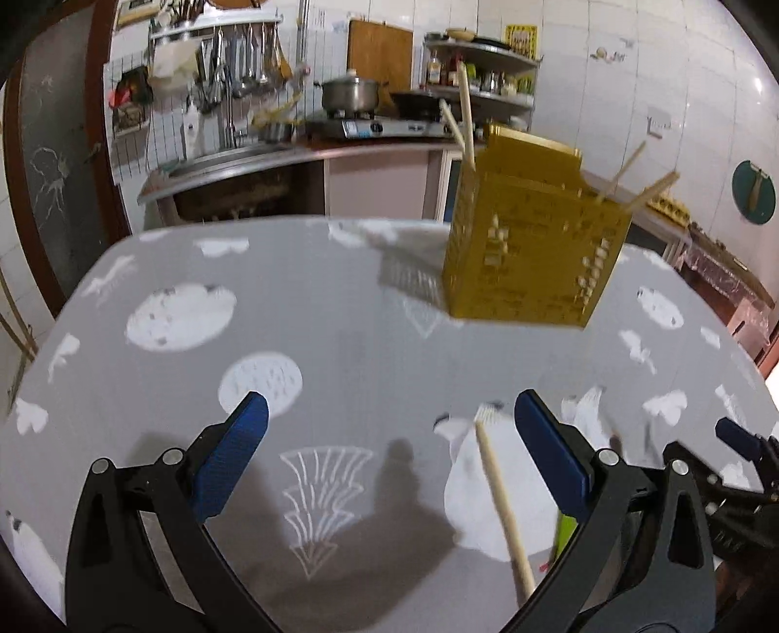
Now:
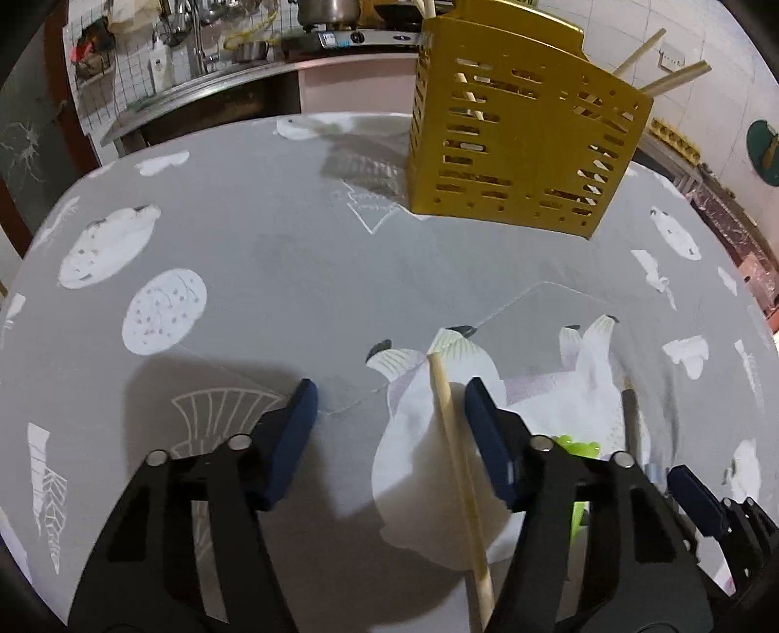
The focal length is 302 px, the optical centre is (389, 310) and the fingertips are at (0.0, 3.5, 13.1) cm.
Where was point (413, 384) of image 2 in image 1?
[465, 441]
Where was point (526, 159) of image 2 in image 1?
[537, 275]
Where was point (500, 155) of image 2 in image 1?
[518, 274]
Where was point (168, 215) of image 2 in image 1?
[244, 301]
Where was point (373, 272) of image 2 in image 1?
[431, 366]
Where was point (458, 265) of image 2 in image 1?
[489, 358]
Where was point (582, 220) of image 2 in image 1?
[577, 316]
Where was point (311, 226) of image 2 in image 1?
[380, 328]
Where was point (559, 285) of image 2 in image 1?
[560, 369]
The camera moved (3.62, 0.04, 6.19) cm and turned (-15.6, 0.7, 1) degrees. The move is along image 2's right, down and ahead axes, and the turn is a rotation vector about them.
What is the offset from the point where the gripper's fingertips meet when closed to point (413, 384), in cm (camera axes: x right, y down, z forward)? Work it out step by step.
Match in image 1: (465, 441)
Lens distortion: too large to triangulate
Depth ≈ 12.6 cm
Right of the camera = (x - centre x) * depth / focal length = (413 - 389) * 12.6 / 302 = 1.0 cm
Down from the camera = (y - centre y) * depth / focal length = (384 - 310) * 12.6 / 302 = 3.1 cm
Offset = (right, down, depth) - fingertips = (1.0, 3.1, 12.6) - (0.0, 3.5, 13.1) = (1.0, -0.4, -0.5) cm
Between the fingers? yes
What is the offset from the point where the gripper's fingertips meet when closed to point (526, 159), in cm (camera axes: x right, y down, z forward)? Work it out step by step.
Match in image 1: (537, 275)
Lens distortion: too large to triangulate
Depth ≈ 15.6 cm
Right of the camera ≈ 8.4 cm
Down from the camera ≈ -9.4 cm
Offset = (right, down, depth) - fingertips = (8.4, -9.4, 15.6) - (0.0, 3.5, 13.1) = (8.4, -12.9, 2.5) cm
Between the fingers? no
